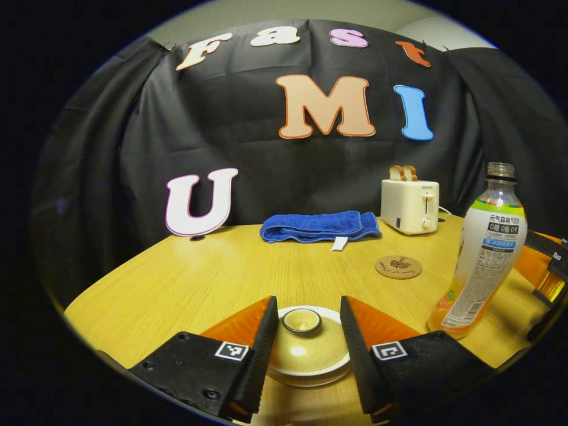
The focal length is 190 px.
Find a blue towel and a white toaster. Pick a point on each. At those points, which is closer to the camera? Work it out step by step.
Blue towel: at (307, 228), depth ≈ 50.5 cm
White toaster: at (407, 197), depth ≈ 42.0 cm
Comparison: 42.0 < 50.5
Answer: white toaster
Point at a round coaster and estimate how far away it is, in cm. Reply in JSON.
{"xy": [394, 267], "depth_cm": 29.1}
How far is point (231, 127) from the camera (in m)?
0.59
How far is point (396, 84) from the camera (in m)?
0.54
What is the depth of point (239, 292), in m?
0.25
